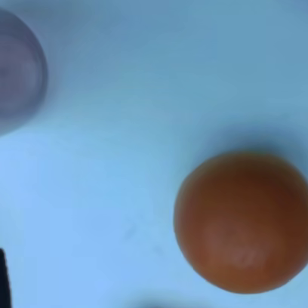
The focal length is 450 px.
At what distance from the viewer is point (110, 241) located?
0.249 m

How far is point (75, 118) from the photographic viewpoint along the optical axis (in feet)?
0.787

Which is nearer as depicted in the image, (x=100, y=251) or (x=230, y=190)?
(x=230, y=190)

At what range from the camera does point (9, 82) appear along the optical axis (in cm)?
18.4

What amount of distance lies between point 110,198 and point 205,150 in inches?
2.28

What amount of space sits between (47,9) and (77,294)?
15.4cm

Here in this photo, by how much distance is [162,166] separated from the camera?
0.237 meters

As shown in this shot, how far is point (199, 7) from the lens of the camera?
8.71 inches

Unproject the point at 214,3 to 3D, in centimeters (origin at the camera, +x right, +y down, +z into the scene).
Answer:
(2.9, -7.3, 22.0)

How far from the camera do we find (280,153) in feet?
0.742

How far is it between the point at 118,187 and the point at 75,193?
0.024 m

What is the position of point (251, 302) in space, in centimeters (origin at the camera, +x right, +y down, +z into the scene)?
(5.2, 7.9, 24.2)

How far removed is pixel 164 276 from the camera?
0.247m

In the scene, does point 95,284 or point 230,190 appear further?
point 95,284

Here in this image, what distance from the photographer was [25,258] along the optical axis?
0.258 meters

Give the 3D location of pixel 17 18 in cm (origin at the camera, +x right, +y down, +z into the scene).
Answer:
(-6.6, -6.6, 22.5)

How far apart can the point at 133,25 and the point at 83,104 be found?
0.048m

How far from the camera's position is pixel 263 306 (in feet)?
0.792

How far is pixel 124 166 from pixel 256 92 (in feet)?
0.254

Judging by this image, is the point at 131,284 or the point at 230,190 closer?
the point at 230,190

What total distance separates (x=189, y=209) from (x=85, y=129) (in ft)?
0.253
